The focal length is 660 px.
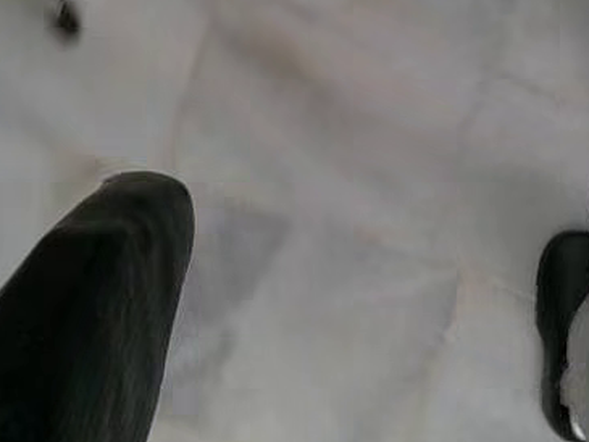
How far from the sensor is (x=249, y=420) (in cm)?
68.8

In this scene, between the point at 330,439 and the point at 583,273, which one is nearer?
the point at 583,273

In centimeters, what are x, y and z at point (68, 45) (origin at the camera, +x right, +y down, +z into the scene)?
(-22.9, -17.9, 68.1)

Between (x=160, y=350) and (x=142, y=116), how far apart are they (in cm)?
59.9

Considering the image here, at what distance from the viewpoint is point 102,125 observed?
2.215 feet

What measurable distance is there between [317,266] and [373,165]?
0.375 ft

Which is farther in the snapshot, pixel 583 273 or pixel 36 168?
pixel 36 168

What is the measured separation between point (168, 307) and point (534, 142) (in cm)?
55.7

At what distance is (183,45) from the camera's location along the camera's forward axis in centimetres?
64.2

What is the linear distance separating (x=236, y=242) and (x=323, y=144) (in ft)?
0.431

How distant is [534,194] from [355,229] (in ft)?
0.565

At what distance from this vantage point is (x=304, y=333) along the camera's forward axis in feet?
2.178

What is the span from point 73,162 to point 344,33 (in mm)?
306

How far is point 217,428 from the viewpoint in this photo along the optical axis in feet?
2.287

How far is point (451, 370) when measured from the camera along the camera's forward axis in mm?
636

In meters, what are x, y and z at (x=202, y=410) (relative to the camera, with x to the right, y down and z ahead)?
(-0.090, 0.190, 0.699)

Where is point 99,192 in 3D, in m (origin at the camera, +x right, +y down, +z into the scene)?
(-0.026, -0.004, 0.092)

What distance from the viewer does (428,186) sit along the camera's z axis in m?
0.615

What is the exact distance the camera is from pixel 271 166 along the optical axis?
25.29 inches

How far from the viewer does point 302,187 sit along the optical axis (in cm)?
64.0
